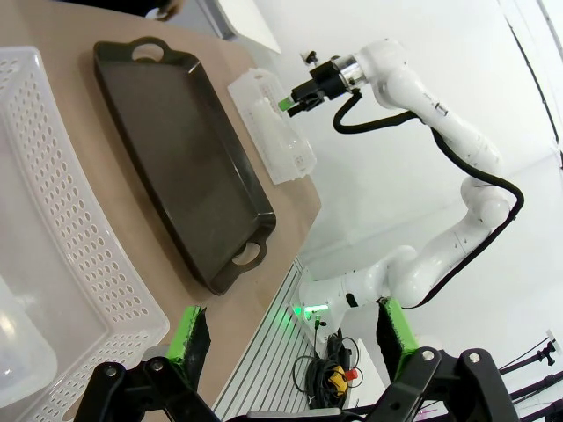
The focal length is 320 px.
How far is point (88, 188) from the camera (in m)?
0.225
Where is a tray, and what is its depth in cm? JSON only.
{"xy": [192, 164], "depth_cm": 50.1}
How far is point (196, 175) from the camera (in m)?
0.504
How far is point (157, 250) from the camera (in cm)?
38.2
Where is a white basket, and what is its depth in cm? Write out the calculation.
Pixel: (284, 149)
Opposite edges: (247, 72), (298, 177)
Size in the image = √((298 − 247)² + (177 − 72)²) = 117 px
Physical size ≈ 27.8 cm
Depth = focal length × physical size / size in the image = 320 × 27.8 / 117 = 76.0 cm
